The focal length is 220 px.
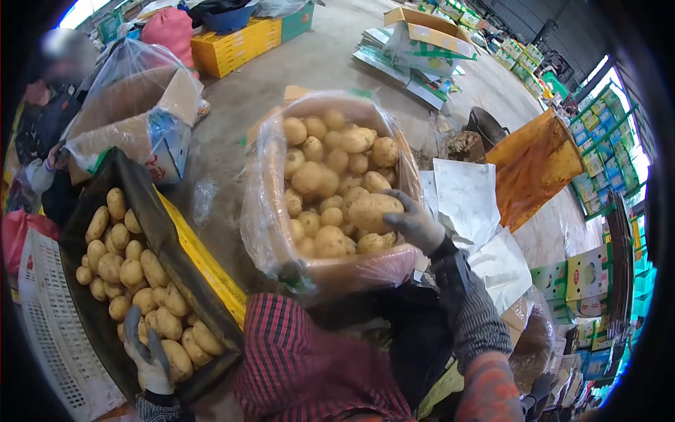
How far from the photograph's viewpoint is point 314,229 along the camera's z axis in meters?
0.588

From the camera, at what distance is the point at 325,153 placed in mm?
657

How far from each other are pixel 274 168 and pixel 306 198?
189 millimetres

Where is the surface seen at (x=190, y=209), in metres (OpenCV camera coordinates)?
(-0.596, -0.019, 0.770)

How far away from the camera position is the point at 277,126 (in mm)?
525

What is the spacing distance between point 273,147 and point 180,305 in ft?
1.372

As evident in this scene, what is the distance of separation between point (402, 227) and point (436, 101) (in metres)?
1.390

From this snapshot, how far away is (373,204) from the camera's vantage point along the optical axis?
0.361 metres

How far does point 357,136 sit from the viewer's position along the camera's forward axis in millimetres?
558

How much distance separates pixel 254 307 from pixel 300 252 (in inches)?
8.83

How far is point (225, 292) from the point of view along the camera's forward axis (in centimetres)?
48.2

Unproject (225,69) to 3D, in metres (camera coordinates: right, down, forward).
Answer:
(-0.642, -0.865, 0.969)

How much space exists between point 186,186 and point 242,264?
0.423 metres

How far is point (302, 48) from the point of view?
1.199 meters

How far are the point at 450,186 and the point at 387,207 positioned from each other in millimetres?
551

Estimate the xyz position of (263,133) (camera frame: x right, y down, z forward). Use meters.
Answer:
(-0.173, -0.204, 0.500)

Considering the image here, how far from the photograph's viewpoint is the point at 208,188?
76.7cm

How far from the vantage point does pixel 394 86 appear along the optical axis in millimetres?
1217
